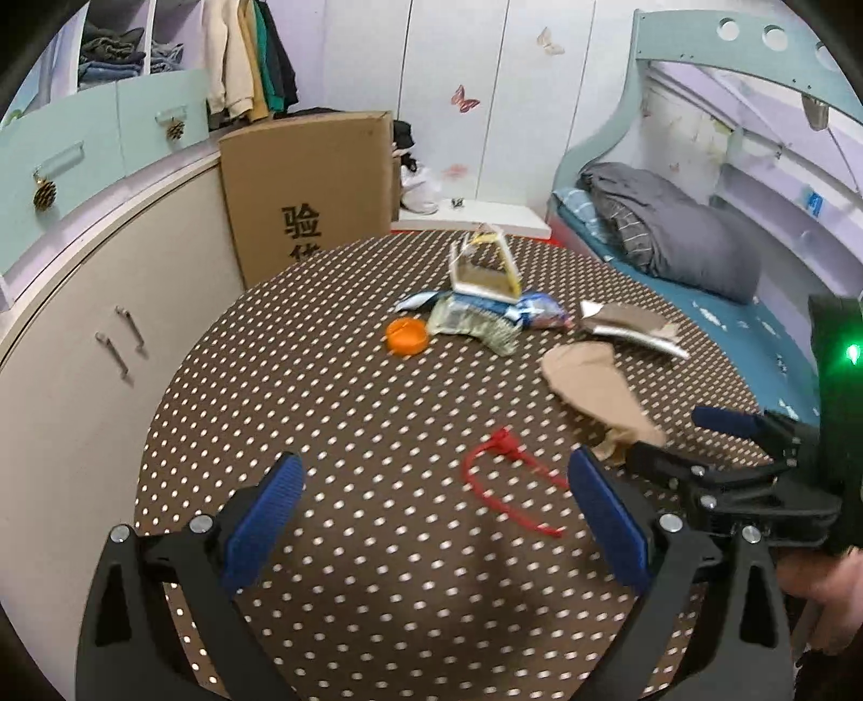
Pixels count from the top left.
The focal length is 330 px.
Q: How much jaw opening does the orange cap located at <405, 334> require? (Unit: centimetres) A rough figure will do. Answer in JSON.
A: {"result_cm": 3}
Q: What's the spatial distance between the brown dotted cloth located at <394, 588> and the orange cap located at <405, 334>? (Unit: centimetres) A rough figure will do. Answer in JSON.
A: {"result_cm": 17}
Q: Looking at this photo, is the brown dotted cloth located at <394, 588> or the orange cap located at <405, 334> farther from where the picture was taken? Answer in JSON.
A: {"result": "orange cap"}
